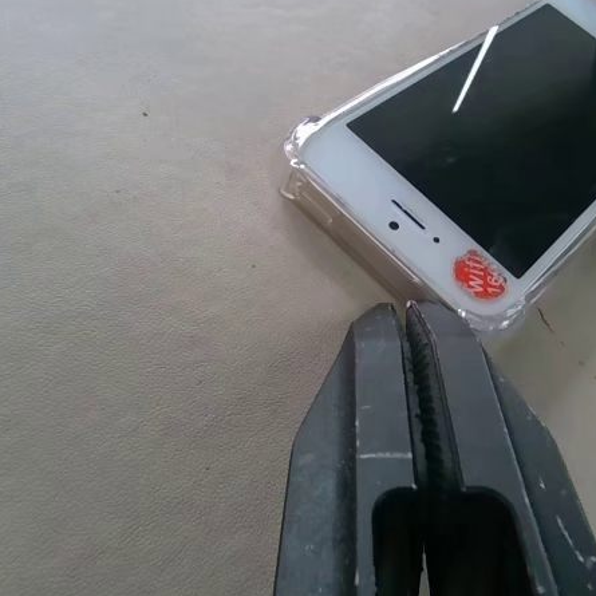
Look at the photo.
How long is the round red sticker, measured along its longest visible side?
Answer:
~0.5 inches.
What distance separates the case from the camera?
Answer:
~4.3 inches.
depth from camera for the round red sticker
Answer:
~4.3 inches.
